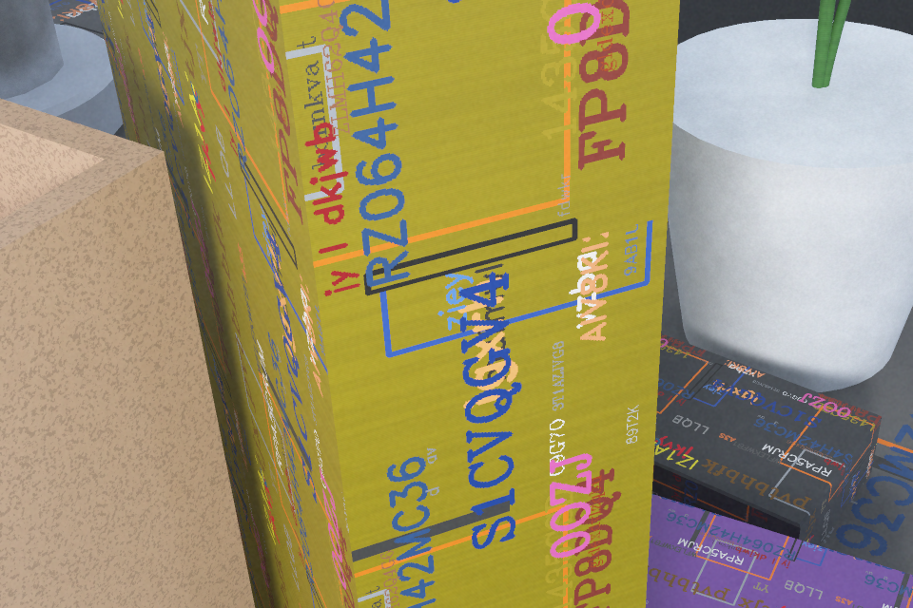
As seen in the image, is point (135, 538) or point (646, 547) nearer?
point (646, 547)

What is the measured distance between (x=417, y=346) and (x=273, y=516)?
0.383ft

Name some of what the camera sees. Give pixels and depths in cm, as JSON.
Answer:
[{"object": "box", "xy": [756, 444], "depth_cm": 44.2}]

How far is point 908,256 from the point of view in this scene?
0.464 meters

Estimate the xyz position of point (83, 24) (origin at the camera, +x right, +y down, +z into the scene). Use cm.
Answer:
(-24.2, -18.2, 84.0)

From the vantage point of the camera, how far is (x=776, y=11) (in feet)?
8.754

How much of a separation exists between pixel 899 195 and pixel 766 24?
0.117 metres

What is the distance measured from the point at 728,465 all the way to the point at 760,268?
0.077 metres

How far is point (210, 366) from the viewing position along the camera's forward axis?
1.087ft

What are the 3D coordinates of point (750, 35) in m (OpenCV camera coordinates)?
(0.117, -0.107, 0.515)

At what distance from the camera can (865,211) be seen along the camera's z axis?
44.0 centimetres

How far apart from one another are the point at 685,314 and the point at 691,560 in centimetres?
17.0

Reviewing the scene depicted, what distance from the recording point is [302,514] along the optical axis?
0.784 ft

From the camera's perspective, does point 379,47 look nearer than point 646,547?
Yes

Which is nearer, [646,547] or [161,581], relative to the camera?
[646,547]

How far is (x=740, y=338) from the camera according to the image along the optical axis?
1.630 ft

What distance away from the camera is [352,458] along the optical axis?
0.617 feet

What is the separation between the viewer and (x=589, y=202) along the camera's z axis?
18.0 centimetres
